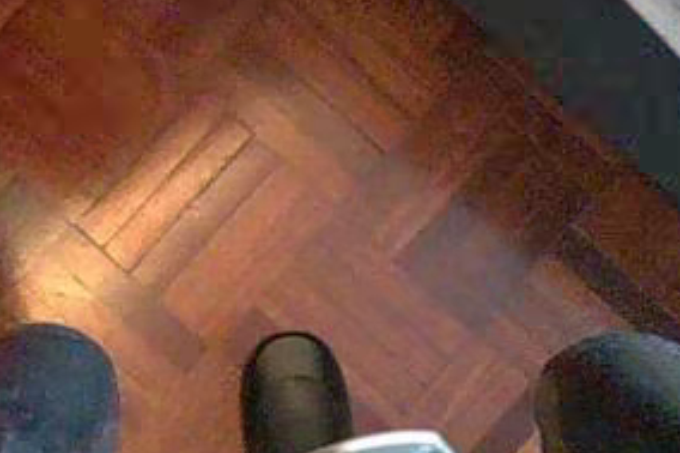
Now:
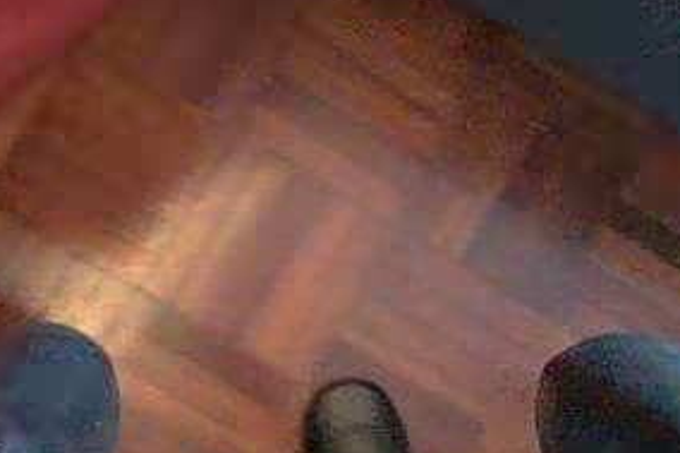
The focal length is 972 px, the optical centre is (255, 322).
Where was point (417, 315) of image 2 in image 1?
[344, 303]
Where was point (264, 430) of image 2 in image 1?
[169, 388]
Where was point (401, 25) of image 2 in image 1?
[385, 11]
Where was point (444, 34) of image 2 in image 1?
[427, 29]
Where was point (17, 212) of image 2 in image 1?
out of view
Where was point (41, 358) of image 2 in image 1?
on the gripper
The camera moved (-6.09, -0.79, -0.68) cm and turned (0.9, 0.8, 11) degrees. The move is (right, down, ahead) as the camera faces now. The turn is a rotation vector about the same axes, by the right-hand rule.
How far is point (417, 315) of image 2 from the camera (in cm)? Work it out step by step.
In image 1: (344, 303)
Lens distortion: small
With the camera's turn undone = (344, 303) rotated by (-0.9, -0.8, -11) degrees = (327, 303)
Disparity in x = 327 - 417 = -90 px
Pixels from centre = 327 - 255 = 72 px
Depth = (focal length × move right - pixels from centre × move ahead) / disparity = (972 × (-6.09) - 72 × (-0.68)) / (-90) = (-5919.48 - (-48.96)) / (-90) = -5870.52 / (-90) = 65.2 cm
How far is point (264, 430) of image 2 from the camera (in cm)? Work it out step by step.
In image 1: (169, 388)
Lens distortion: small
With the camera's turn undone = (169, 388) rotated by (-0.9, -0.8, -11) degrees = (171, 420)
Disparity in x = 171 - 264 = -93 px
Pixels from centre = 171 - 255 = -84 px
Depth = (focal length × move right - pixels from centre × move ahead) / disparity = (972 × (-6.09) - (-84) × (-0.68)) / (-93) = (-5919.48 - 57.12) / (-93) = -5976.6 / (-93) = 64.3 cm
